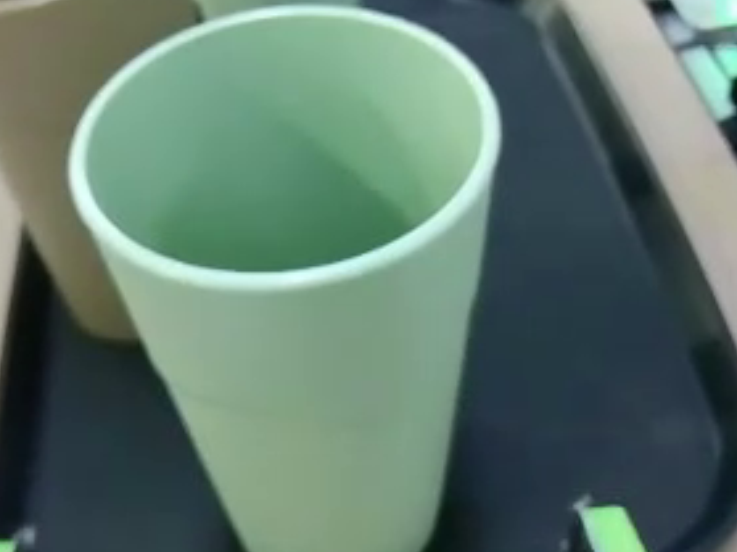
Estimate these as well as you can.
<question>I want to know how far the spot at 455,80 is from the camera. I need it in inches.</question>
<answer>approx. 8.1 inches</answer>
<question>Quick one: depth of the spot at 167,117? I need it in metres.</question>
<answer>approx. 0.220 metres</answer>
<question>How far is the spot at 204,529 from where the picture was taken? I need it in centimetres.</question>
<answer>approx. 30.7 centimetres</answer>
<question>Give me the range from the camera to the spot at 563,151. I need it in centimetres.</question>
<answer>approx. 41.7 centimetres</answer>
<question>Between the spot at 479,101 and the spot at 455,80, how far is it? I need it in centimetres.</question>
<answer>approx. 1.2 centimetres</answer>
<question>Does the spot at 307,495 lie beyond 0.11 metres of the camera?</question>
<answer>yep</answer>
